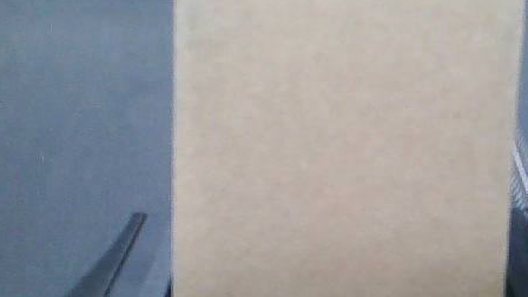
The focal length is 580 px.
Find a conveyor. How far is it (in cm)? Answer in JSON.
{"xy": [58, 123], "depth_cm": 58.4}
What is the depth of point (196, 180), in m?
0.082
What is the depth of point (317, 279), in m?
0.083
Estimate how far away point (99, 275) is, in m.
0.084
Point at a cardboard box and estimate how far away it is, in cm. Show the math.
Location: (345, 111)
Edge pixels: (175, 109), (515, 109)
Size in pixels = 515 − 175 = 340 px
Real size ≈ 4.8 cm
Depth = focal length × real size / size in pixels = 580 × 4.8 / 340 = 8.2 cm
